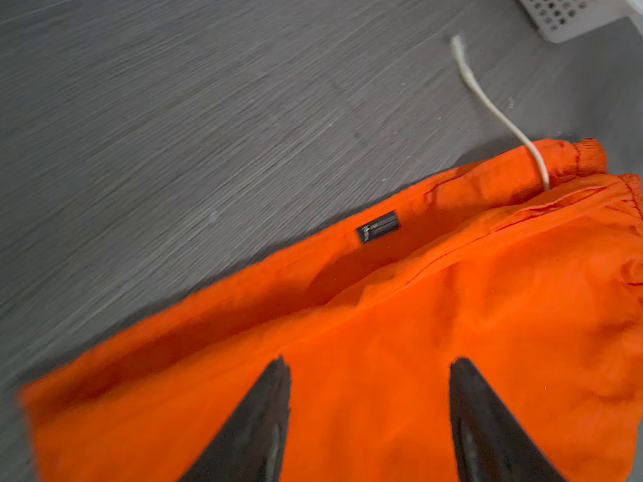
Seen from the camera, to align the gripper with the white drawstring at (490, 110), should I move the gripper left or right? -> right
If a spotlight crossed the photo starting at the left edge, would it light the white drawstring at (490, 110) before or after lighting the centre? -> after
